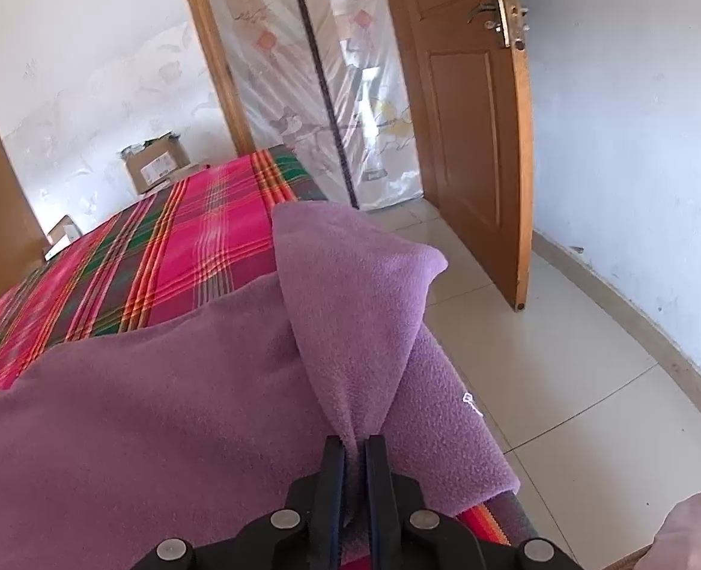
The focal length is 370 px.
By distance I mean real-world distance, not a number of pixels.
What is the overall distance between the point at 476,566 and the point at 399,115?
6.427 feet

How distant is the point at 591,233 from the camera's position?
40.97 inches

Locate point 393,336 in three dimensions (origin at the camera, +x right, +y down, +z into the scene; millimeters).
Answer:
(18, 21, 152)

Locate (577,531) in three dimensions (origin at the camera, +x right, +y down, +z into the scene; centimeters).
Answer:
(50.1, 50.8, 55.0)

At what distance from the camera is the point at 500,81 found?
805mm

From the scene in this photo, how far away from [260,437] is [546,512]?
2.624 ft

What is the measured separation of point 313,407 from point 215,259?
188 mm

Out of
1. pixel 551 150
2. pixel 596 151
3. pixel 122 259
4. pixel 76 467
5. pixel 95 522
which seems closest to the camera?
pixel 95 522

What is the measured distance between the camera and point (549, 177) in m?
1.165

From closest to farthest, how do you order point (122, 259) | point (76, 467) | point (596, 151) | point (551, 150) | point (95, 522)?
1. point (95, 522)
2. point (76, 467)
3. point (122, 259)
4. point (596, 151)
5. point (551, 150)

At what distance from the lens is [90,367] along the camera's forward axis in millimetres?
165

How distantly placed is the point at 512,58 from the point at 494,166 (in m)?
0.384

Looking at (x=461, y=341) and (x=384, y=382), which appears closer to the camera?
(x=384, y=382)

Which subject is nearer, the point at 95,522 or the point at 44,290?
the point at 95,522

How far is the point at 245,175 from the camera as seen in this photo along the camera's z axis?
0.482 meters

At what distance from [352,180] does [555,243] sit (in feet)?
3.440

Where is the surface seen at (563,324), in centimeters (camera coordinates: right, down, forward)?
(68.1, 10.3, 103.7)

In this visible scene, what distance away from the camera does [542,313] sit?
109.7 cm

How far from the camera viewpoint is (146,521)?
10.3cm

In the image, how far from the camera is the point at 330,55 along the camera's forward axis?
1.510 meters

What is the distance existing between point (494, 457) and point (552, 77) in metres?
1.261

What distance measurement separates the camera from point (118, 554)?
9.2cm

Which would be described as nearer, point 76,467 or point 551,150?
point 76,467
